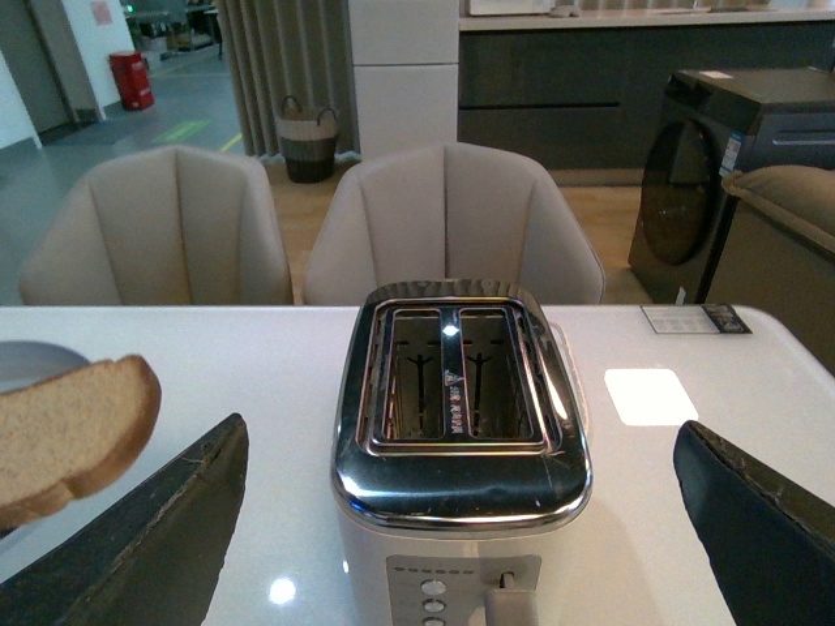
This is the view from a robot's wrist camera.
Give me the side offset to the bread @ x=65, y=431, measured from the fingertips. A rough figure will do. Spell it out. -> Left eighteen centimetres.
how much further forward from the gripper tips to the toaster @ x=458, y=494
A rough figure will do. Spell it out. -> Eleven centimetres.
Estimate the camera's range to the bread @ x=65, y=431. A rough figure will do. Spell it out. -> Twenty-five centimetres.
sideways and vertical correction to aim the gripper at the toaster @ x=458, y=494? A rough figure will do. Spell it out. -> Right one centimetre; down fourteen centimetres.
